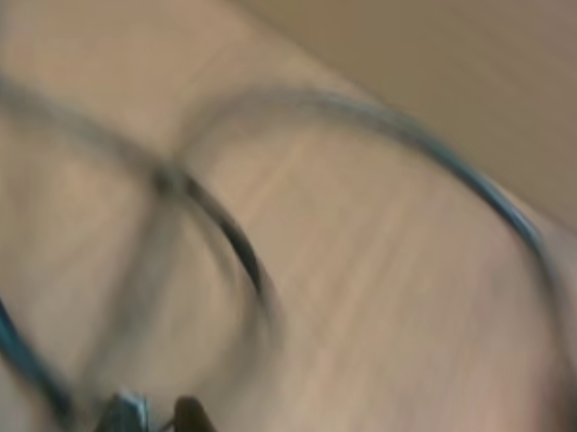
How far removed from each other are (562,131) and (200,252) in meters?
0.136

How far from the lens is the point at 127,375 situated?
0.151 metres

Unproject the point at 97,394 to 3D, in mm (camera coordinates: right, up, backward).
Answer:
(-46, -43, -146)

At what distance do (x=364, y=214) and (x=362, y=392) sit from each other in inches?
2.42

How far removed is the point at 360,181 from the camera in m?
0.221

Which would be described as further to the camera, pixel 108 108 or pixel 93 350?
pixel 108 108

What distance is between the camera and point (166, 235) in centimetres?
17.8

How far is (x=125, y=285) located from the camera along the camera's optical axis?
164 mm

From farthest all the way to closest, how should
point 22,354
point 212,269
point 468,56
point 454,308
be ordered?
point 468,56, point 454,308, point 212,269, point 22,354

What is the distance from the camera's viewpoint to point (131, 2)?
22.7 cm

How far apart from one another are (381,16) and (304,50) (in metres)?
0.033

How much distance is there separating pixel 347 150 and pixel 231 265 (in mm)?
70

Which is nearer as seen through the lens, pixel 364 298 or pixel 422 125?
pixel 364 298

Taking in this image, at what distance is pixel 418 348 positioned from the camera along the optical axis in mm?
192

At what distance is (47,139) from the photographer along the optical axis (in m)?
0.179

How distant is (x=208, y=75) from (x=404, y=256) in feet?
0.299

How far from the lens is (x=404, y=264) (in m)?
0.209

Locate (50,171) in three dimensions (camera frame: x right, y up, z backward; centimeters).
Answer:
(-6.9, 1.3, -17.4)

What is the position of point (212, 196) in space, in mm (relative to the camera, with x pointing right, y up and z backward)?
(-24, 6, -193)

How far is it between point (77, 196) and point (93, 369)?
2.02 inches

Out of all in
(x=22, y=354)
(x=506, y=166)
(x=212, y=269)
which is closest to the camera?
(x=22, y=354)

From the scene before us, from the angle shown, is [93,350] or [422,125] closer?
[93,350]

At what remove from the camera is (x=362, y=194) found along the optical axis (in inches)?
8.59
